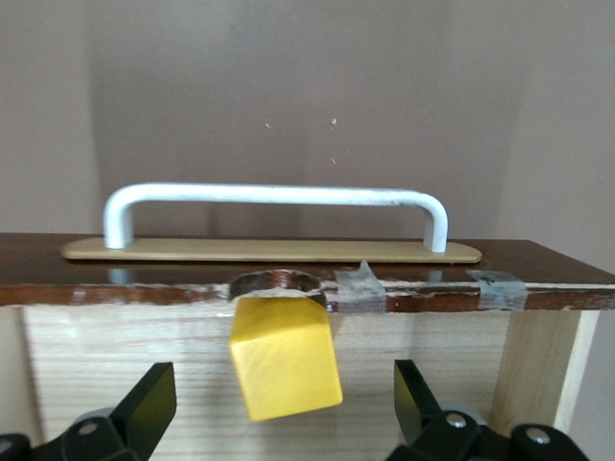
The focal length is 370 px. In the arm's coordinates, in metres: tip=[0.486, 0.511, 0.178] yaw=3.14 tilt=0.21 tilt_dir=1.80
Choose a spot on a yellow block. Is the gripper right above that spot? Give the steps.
Yellow block: at (282, 352)
Going straight down, the gripper lands at: (285, 355)
Offset right in the picture ≈ -0.001 m
Offset up in the picture ≈ 0.002 m
Picture right, in the arm's axes = (cos(yaw), sin(yaw)) = (cos(3.14), sin(3.14)) = (-1.000, 0.002)
Picture up, in the arm's axes = (-sin(yaw), cos(yaw)) = (-0.002, -1.000)
Move = offset right * picture right + offset up * picture up = -0.001 * (-1.000, 0.002) + 0.002 * (-0.002, -1.000) = (0.001, -0.002) m
New position = tip + move = (0.486, 0.511) + (0.001, -0.002) = (0.487, 0.509) m
Distance to move = sqrt(0.001^2 + (-0.002)^2) = 0.002 m
Lined up (within 0.02 m)? 0.002 < 0.02, so yes
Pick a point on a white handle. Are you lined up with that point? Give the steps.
White handle: at (118, 218)
Going straight down, the gripper lands at: (285, 355)
Offset right in the picture ≈ -0.074 m
Offset up in the picture ≈ 0.062 m
Picture right, in the arm's axes = (cos(yaw), sin(yaw)) = (cos(3.14), sin(3.14)) = (-1.000, 0.002)
Picture up, in the arm's axes = (-sin(yaw), cos(yaw)) = (-0.002, -1.000)
Move = offset right * picture right + offset up * picture up = -0.074 * (-1.000, 0.002) + 0.062 * (-0.002, -1.000) = (0.074, -0.062) m
New position = tip + move = (0.486, 0.511) + (0.074, -0.062) = (0.560, 0.449) m
Distance to move = sqrt(0.074^2 + (-0.062)^2) = 0.097 m
Lined up (within 0.02 m)? 0.097 >= 0.02, so no
